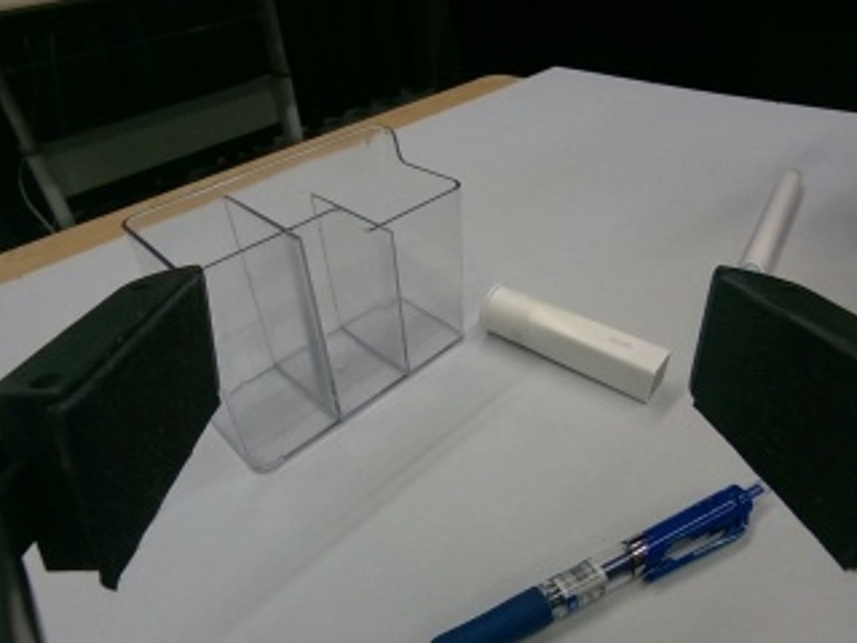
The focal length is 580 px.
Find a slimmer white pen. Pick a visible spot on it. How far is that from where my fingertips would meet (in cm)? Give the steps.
Where the fingertips would meet: pixel (440, 296), depth ~ 10.8 cm
Slimmer white pen: pixel (609, 354), depth ~ 26.0 cm
Ahead = object depth - fingertip depth = 26.0 - 10.8 = 15.2 cm
Right of the fingertips ~ 8.2 cm
Down from the fingertips ~ 1.9 cm
Distance = sqrt(ahead**2 + right**2 + down**2) = sqrt(15.2**2 + 8.2**2 + 1.9**2) = 17.4 cm
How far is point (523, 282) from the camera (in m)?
0.35
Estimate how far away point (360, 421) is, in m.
0.27
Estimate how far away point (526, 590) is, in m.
0.19
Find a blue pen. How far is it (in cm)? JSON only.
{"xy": [708, 526], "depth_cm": 20.1}
